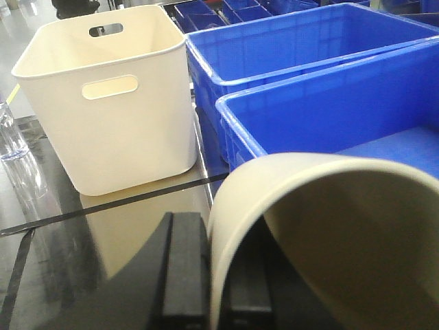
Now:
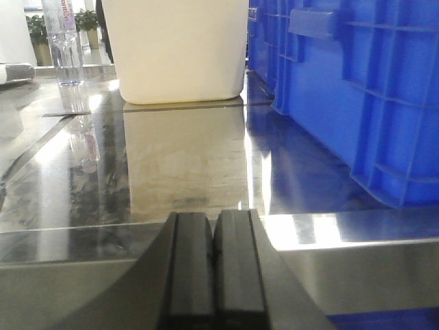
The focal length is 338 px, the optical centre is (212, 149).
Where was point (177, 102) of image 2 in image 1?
[134, 186]
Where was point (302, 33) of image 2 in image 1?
hidden
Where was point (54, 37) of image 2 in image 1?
out of view
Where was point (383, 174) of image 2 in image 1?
out of view
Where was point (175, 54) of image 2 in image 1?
[124, 150]
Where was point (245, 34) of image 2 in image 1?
[191, 115]
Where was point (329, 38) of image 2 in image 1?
hidden
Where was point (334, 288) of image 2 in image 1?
out of view
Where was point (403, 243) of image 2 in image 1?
out of view
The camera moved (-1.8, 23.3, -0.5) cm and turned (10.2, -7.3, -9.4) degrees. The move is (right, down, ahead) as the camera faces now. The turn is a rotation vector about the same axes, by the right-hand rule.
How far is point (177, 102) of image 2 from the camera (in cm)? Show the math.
Same point in image 1: (134, 186)
Lens distortion: small
With the camera's turn undone = (134, 186) rotated by (-10.2, 7.3, 9.4) degrees = (166, 237)
Shift in y = 237 - 102 = 135 px
Pixels from centre = 237 - 149 = 88 px
Depth = (focal length × move down - pixels from centre × move ahead) / shift = (338 × 23.3 - 88 × (-0.5)) / 135 = (7875.4 - (-44)) / 135 = 7919.4 / 135 = 58.7 cm
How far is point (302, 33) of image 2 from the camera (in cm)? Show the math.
Same point in image 1: hidden, so can't triangulate
Depth ≈ 36.0 cm
